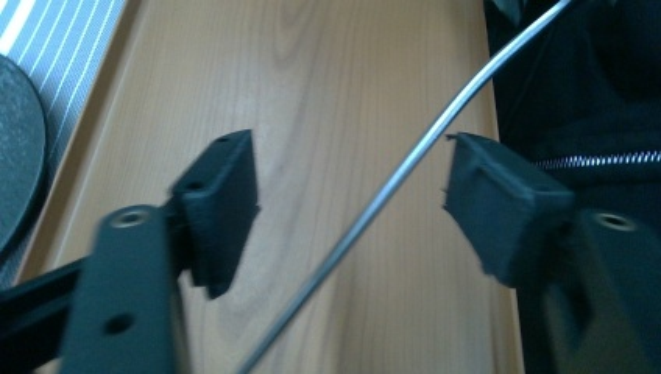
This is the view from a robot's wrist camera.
Check the photo: how much farther is the spot at pixel column 139, row 147 than the spot at pixel column 441, row 345, in centimetres? Leave out the unit. 4.4
Which has the lower depth value, the spot at pixel column 100, row 240 or the spot at pixel column 431, row 279? spot at pixel column 100, row 240
Which is farther away in this picture, the spot at pixel column 44, row 321 or the spot at pixel column 443, row 338? spot at pixel column 443, row 338
Find the depth of the spot at pixel column 25, row 117. Answer in centimetres. Leave out the unit. 21.5
Can you estimate how far the spot at pixel column 25, row 117 is from the spot at pixel column 441, row 345, in centimetres? Leave out the unit. 28.7
